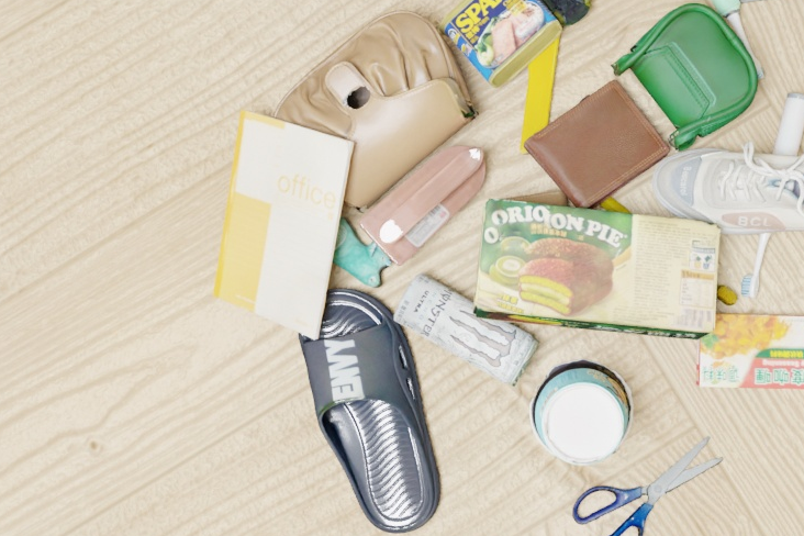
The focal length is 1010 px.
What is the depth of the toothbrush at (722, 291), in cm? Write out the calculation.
Edge pixels: (602, 200), (736, 303)
True size parallel to the image plane ≈ 17.9 cm
Size in the image = √((736 − 602)² + (303 − 200)²) = 169 px
Depth = focal length × true size / size in the image = 1010 × 17.9 / 169 = 107.0 cm
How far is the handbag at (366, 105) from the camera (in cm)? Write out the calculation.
Edge pixels: (291, 123), (422, 16)
True size parallel to the image plane ≈ 17.5 cm
Size in the image = √((422 − 291)² + (123 − 16)²) = 169 px
Depth = focal length × true size / size in the image = 1010 × 17.5 / 169 = 104.6 cm
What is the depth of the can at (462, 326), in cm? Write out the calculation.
Edge pixels: (404, 294), (527, 364)
True size parallel to the image plane ≈ 14.7 cm
Size in the image = √((527 − 404)² + (364 − 294)²) = 142 px
Depth = focal length × true size / size in the image = 1010 × 14.7 / 142 = 104.6 cm
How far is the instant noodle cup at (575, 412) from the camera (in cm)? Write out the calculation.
Edge pixels: (581, 360), (581, 465)
True size parallel to the image plane ≈ 10.5 cm
Size in the image = 465 − 360 = 105 px
Depth = focal length × true size / size in the image = 1010 × 10.5 / 105 = 101.0 cm
